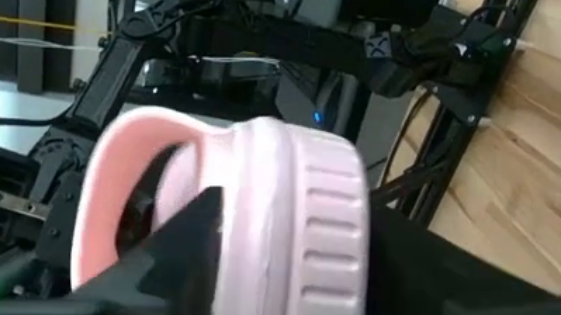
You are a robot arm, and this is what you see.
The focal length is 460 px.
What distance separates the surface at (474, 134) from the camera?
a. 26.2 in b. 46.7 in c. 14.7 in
a
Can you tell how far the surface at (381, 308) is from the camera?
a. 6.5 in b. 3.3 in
b
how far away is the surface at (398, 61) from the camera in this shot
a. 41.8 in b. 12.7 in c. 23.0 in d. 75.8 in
c
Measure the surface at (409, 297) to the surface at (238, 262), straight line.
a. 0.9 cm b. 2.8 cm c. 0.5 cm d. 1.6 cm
b
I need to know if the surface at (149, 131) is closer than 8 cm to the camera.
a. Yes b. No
b
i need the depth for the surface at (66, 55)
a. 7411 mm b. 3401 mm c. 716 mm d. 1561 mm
b
